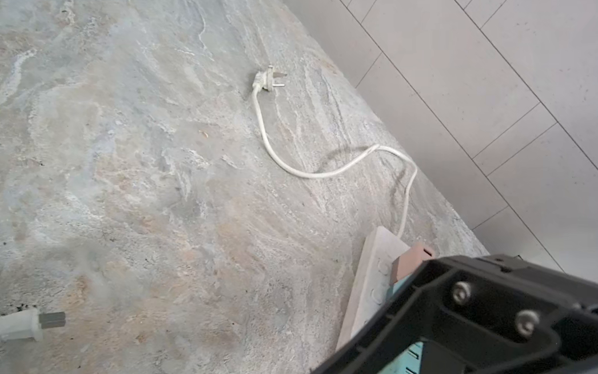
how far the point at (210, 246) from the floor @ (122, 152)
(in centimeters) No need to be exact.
12
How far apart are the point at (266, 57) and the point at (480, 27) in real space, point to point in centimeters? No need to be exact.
33
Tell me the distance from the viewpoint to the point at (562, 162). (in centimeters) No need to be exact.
63
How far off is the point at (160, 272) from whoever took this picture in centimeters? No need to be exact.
34
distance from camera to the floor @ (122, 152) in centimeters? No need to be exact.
39
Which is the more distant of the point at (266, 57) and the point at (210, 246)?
point at (266, 57)
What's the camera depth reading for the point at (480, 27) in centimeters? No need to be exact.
65
